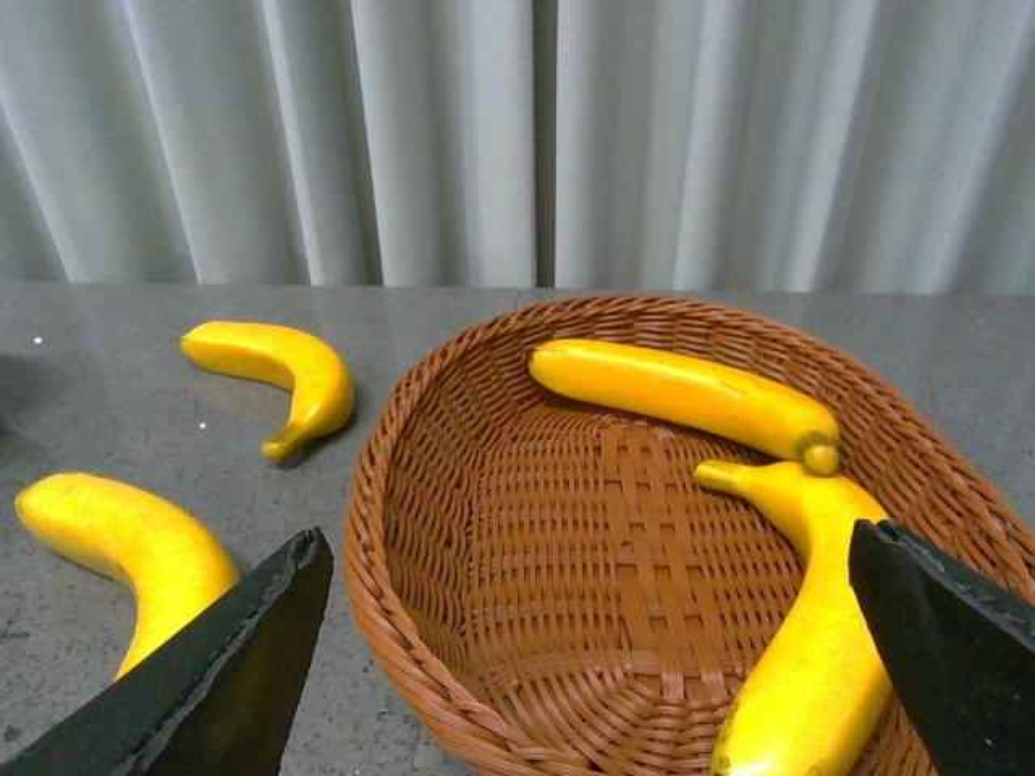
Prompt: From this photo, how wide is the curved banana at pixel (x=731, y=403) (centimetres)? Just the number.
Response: 4

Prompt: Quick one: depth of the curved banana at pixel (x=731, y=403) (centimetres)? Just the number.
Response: 35

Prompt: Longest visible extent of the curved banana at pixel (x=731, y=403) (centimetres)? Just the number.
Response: 18

